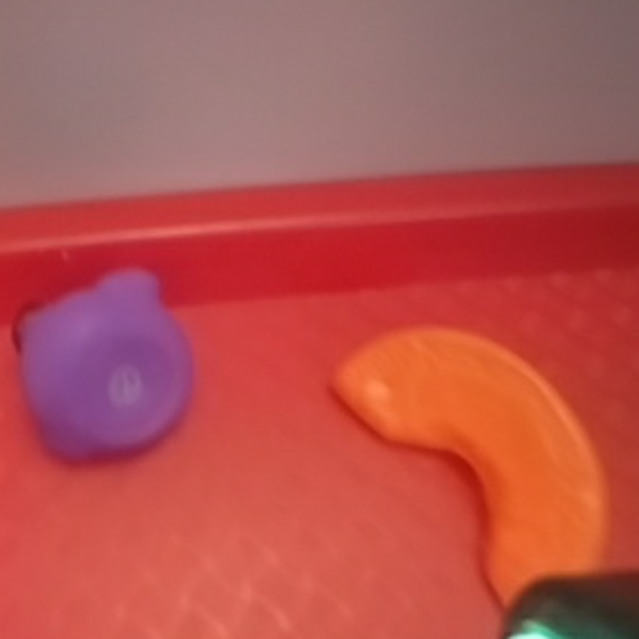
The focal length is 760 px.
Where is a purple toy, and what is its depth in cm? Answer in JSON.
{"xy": [106, 369], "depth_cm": 13.4}
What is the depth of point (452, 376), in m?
0.15
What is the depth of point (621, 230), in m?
0.17
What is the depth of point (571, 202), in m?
0.16
